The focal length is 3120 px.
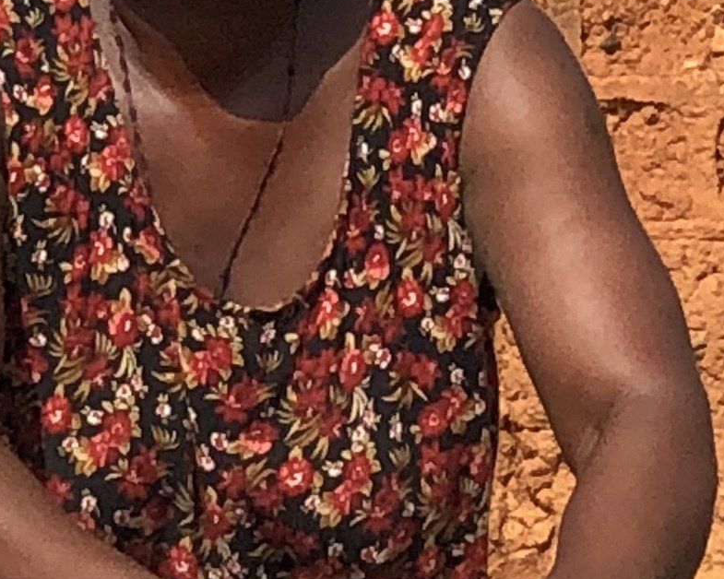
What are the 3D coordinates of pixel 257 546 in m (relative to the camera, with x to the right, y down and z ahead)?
(-0.11, 0.28, 3.42)

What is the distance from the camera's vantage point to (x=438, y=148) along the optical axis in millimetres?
3465

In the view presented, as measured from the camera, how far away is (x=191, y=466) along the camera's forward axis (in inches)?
134

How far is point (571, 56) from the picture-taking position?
138 inches

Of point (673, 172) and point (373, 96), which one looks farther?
point (673, 172)

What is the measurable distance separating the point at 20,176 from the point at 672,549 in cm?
81

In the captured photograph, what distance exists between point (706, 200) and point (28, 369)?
2633mm

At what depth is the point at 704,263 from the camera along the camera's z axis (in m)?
5.83

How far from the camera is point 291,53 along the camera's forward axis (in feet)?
11.7

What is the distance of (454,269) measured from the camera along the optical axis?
3474mm

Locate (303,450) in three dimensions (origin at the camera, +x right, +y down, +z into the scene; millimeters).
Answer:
(-64, 176, 3410)

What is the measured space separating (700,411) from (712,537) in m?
2.75

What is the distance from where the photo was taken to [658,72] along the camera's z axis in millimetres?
5774

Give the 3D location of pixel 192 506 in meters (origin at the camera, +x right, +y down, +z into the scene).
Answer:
(-0.18, 0.24, 3.40)

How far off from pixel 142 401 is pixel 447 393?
1.12 feet

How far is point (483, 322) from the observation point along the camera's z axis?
139 inches

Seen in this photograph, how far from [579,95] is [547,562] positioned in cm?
262

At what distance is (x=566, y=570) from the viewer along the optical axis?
10.2 ft

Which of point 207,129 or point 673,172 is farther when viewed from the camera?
point 673,172

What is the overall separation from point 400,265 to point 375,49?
0.25 m
